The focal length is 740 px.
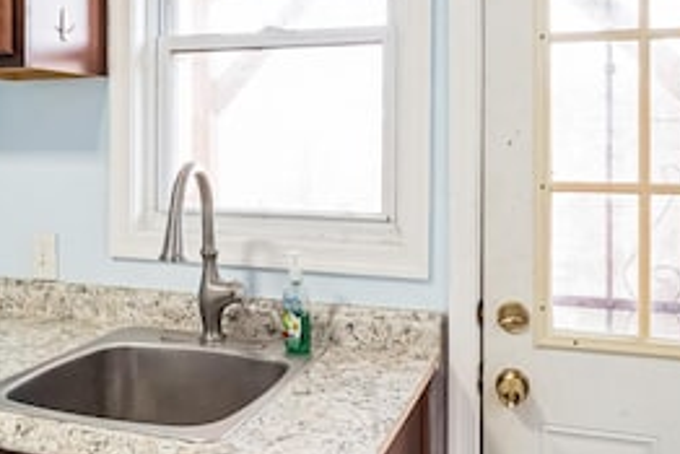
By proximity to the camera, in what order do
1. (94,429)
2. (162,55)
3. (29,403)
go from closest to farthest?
(94,429) → (29,403) → (162,55)

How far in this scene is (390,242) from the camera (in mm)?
1688

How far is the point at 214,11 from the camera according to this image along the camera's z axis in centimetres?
182

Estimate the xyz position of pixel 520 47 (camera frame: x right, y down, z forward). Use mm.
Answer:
(371, -374, 1513)

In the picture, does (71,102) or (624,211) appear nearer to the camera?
(624,211)

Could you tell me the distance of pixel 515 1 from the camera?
1505 mm

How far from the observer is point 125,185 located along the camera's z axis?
1.84 metres

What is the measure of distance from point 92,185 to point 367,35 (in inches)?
31.7

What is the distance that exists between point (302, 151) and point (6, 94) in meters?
0.83

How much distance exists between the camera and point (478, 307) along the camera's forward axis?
5.31 ft

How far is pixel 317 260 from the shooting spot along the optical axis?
1718 millimetres

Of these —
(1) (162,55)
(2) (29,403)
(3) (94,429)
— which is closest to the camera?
(3) (94,429)

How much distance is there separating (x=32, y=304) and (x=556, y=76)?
1.42 m

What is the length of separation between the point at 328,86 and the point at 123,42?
53cm

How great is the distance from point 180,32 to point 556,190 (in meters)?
1.00

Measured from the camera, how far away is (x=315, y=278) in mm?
1731

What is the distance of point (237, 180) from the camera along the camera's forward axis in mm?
1852

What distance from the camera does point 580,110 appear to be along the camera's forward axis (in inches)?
59.4

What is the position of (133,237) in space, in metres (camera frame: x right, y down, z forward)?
(-0.52, 0.02, 1.86)

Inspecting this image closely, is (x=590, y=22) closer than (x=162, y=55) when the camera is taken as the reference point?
Yes

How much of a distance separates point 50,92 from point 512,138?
1180mm

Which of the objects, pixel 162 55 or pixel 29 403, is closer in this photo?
pixel 29 403

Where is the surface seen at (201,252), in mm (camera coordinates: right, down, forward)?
(-324, 51, 1743)
